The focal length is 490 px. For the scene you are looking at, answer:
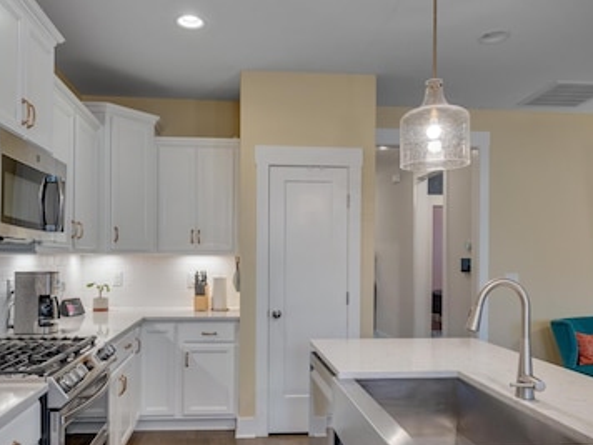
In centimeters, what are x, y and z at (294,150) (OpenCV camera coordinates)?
(-3, -53, 376)

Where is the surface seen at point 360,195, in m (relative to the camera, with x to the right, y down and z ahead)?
(0.48, -0.19, 3.83)

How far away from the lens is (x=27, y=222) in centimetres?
197

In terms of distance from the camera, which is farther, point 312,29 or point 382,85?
point 382,85

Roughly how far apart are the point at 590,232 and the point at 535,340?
3.77 ft

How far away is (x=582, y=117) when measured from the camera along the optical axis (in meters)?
4.91

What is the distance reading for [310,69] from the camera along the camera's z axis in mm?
3746

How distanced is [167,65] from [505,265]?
11.4 feet

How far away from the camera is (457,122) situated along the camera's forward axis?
2.30 metres

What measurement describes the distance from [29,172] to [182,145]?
2.10m

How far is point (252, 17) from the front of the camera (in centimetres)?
299

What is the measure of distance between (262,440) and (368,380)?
187cm

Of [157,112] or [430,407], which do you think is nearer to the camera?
[430,407]

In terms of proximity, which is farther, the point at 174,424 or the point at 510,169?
the point at 510,169

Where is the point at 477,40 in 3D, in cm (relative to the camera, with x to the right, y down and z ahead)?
(115, -115, 336)

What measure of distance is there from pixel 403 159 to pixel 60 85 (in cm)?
197

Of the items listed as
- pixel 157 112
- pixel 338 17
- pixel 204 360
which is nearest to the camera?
pixel 338 17

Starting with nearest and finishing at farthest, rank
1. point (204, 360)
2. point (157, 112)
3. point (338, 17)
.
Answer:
point (338, 17)
point (204, 360)
point (157, 112)

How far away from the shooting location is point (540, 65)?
3.77 meters

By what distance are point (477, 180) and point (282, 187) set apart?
2.03 m

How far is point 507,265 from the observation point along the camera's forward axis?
15.4ft

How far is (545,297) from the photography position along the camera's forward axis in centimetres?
468

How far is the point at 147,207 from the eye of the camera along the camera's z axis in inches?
153
